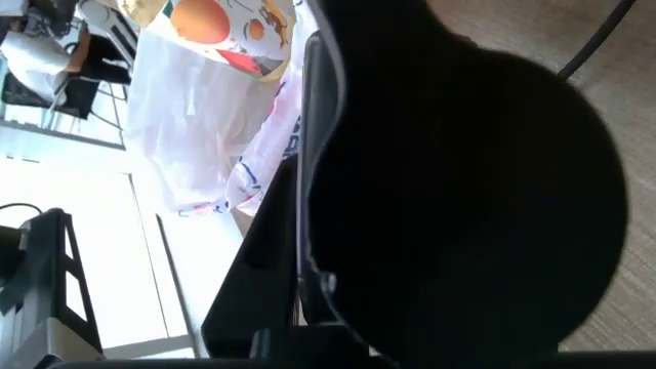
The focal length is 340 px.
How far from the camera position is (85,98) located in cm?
281.3

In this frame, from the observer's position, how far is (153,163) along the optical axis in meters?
0.317

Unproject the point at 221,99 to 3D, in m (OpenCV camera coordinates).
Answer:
(-0.111, -0.086, 0.351)

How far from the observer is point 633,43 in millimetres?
147

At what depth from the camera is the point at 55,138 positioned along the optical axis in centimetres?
257.5

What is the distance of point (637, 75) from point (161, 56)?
34.2 centimetres

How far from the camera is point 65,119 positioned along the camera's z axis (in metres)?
2.743

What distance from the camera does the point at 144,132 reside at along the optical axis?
1.038 ft

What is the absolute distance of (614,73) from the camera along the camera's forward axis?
14.9 centimetres

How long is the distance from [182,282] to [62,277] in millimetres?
1440

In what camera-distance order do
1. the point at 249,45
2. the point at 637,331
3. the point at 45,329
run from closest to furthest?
the point at 637,331 → the point at 249,45 → the point at 45,329

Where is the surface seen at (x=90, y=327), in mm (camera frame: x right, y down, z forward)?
(-304, 186, 424)

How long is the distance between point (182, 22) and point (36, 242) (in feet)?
1.462

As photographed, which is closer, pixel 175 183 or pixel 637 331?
pixel 637 331

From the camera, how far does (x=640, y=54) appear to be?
145 millimetres

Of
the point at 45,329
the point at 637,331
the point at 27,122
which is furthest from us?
the point at 27,122

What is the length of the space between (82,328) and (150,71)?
33.8 cm

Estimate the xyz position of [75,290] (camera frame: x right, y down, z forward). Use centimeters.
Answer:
(-34.4, 14.8, 45.1)

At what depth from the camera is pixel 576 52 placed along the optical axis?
160 mm

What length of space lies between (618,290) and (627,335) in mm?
17

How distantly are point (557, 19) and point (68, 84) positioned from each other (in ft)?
11.614

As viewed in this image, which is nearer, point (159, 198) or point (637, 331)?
point (637, 331)

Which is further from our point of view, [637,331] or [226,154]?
[226,154]
